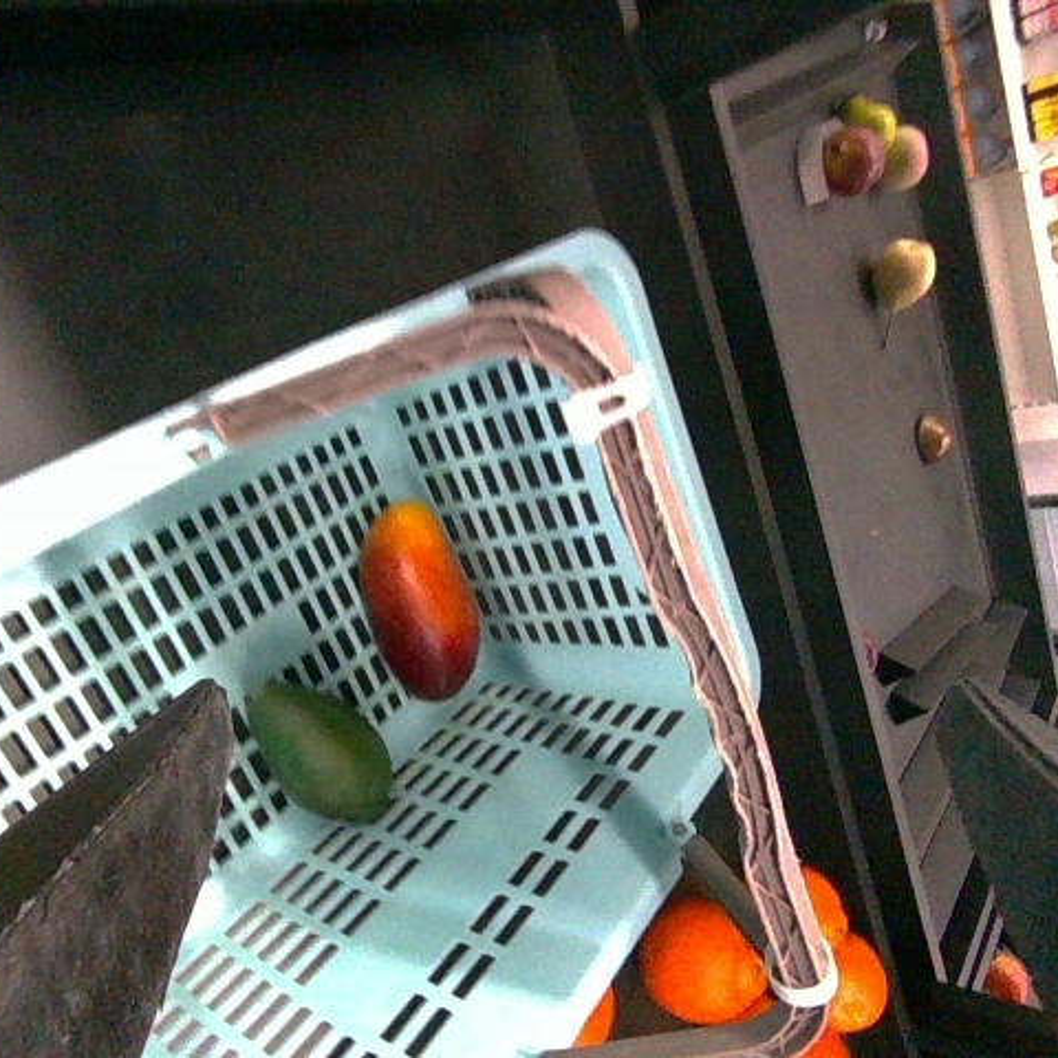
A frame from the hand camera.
Query: How about the avocado, does it exceed 0.02 meters across?
A: No
B: Yes
Result: B
Query: How about the mango, does it exceed 0.1 meters across?
A: Yes
B: No
Result: B
Query: What's your best estimate of how long the avocado is?
A: 0.046 meters
B: 0.094 meters
Result: B
Query: How long is the mango?
A: 0.114 meters
B: 0.053 meters
C: 0.248 meters
D: 0.536 meters
Result: A
Query: I need the actual distance from the basket @ (516, 880) to the mango @ (417, 598), not the on-screen one.
A: 0.075 meters
B: 0.163 meters
Result: B
